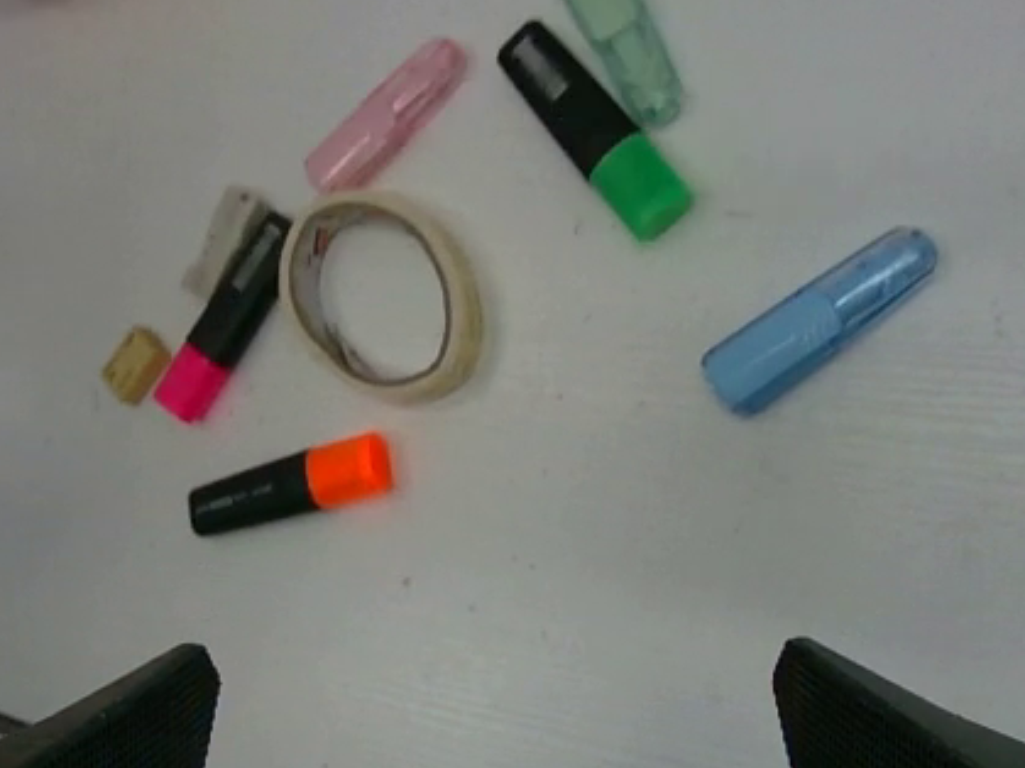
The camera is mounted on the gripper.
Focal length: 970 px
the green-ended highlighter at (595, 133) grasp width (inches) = 0.9
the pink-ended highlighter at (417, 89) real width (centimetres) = 2.6
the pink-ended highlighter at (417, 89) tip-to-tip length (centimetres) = 8.5
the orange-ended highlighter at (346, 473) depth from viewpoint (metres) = 0.402
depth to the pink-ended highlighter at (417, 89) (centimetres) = 40.5
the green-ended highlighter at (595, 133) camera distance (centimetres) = 36.2
